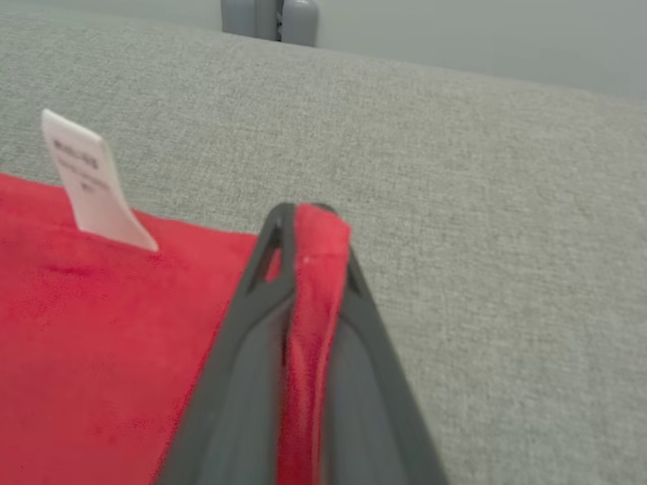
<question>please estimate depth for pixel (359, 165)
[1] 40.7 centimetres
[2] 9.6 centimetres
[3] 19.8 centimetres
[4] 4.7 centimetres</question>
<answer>3</answer>
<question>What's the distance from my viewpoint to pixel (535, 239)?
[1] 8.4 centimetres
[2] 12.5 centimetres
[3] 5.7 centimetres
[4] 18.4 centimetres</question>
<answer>4</answer>
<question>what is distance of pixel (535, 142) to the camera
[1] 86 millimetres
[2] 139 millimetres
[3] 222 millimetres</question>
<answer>3</answer>
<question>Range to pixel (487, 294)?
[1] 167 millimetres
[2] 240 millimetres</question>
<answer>1</answer>
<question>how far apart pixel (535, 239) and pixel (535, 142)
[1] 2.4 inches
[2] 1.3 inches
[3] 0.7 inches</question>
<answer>1</answer>
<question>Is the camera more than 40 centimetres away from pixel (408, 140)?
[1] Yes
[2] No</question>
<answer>2</answer>
